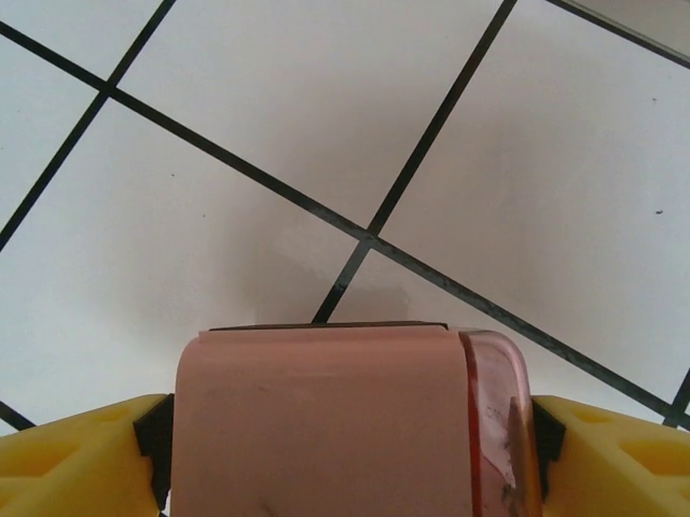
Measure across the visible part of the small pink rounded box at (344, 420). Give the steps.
Real size ≈ 6.1 cm
Endpoints: (175, 420), (530, 420)
Apparent size = 530 - 175 = 355 px
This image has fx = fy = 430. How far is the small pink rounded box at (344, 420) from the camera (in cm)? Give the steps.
Distance from the camera = focal length * real size / apparent size = 430 * 6.1 / 355 = 7.4 cm
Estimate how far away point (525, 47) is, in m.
0.135
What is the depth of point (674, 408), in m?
0.118
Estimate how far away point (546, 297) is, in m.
0.124
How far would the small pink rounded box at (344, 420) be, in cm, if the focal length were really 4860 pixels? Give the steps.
Distance from the camera = focal length * real size / apparent size = 4860 * 6.1 / 355 = 83.5 cm
